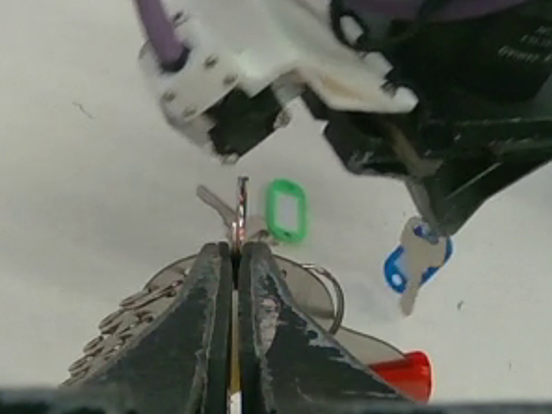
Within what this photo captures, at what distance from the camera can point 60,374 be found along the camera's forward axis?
30.5 cm

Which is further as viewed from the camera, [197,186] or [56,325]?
[197,186]

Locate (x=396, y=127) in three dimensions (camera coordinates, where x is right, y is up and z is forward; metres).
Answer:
(0.038, 0.025, 0.229)

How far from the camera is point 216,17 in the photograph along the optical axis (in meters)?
0.205

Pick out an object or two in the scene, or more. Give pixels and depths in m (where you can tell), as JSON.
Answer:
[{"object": "short chain", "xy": [116, 322]}, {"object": "red tag", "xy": [394, 370]}, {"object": "keyring", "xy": [333, 284]}, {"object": "green tag", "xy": [285, 212], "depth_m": 0.404}]

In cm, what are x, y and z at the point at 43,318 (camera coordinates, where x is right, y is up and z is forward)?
(-10.3, -4.9, 32.1)

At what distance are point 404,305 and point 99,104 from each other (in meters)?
0.213

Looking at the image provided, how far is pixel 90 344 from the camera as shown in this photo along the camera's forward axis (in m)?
0.315

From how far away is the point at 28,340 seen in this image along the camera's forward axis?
312 mm

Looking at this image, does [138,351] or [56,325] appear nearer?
[138,351]

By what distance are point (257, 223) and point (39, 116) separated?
142mm

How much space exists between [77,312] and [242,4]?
18.1 cm

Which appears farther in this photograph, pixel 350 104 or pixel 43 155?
pixel 43 155

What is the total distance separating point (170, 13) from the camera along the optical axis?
0.685ft

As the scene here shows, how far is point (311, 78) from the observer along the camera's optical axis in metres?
0.209

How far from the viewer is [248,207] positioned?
0.403 metres

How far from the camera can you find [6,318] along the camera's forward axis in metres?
0.316

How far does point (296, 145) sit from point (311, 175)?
0.027m
